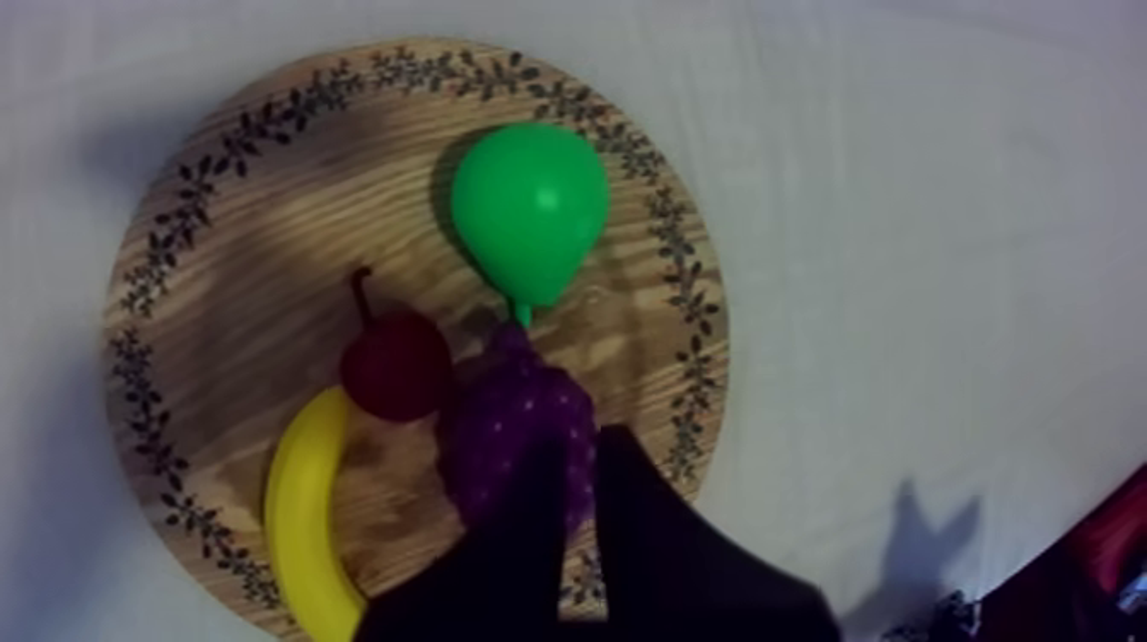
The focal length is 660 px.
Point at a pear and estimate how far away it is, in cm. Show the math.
Pixel: (531, 202)
Endpoints: (483, 137), (581, 267)
Size in the image = sqrt((581 - 483)**2 + (267 - 137)**2) = 163 px
Real size ~ 7.3 cm
Distance from the camera = focal length * real size / size in the image = 660 * 7.3 / 163 = 29.6 cm
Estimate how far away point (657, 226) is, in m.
0.348
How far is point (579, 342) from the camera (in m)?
0.347
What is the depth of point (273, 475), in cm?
27.9
